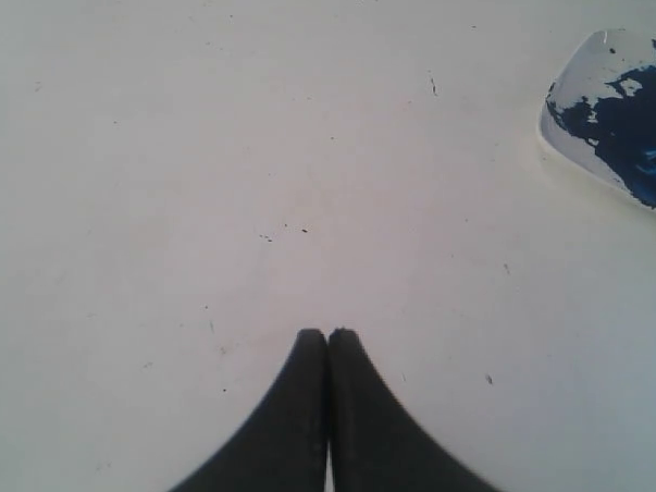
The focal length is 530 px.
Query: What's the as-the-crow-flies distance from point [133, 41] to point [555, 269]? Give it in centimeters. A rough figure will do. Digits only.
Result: 41
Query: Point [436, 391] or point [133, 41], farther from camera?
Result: point [133, 41]
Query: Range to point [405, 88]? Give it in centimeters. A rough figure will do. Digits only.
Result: 45
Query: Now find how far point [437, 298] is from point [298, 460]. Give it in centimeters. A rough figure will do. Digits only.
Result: 24
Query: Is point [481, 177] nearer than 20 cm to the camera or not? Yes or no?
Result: No
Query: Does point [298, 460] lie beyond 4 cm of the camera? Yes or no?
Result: Yes
